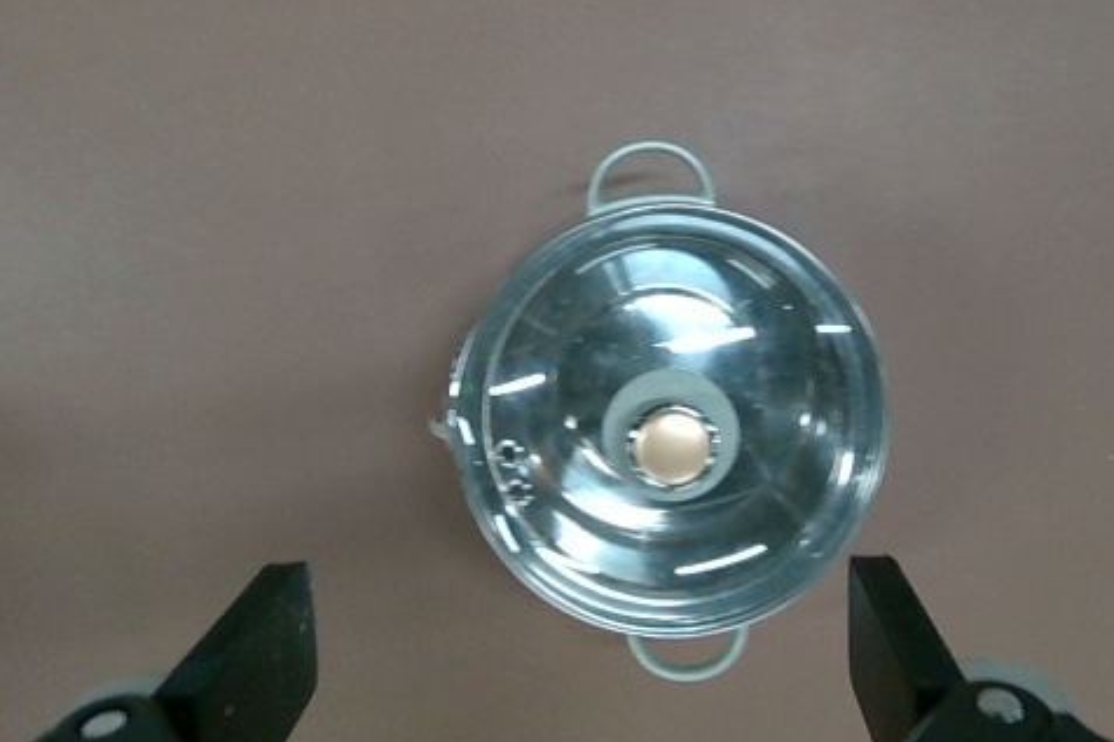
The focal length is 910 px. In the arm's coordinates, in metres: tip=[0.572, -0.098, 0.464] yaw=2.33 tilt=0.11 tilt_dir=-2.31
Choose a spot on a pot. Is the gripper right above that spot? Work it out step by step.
Pot: pixel (665, 427)
Where the gripper would land: (626, 330)
Offset right in the image: about 0.023 m
Offset up in the image: about -0.033 m
Image right, in the arm's axes = (cos(yaw), sin(yaw)) = (cos(2.33), sin(2.33)) = (-0.688, 0.725)
Image up, in the arm's axes = (-sin(yaw), cos(yaw)) = (-0.725, -0.688)
Move = offset right * image right + offset up * image up = 0.023 * (-0.688, 0.725) + (-0.033) * (-0.725, -0.688) = (0.008, 0.039) m
Goal = tip + move = (0.572, -0.098) + (0.008, 0.039) = (0.580, -0.059) m
Distance to move = sqrt(0.008^2 + 0.039^2) = 0.040 m
Lined up (within 0.02 m)? 0.040 >= 0.02, so no
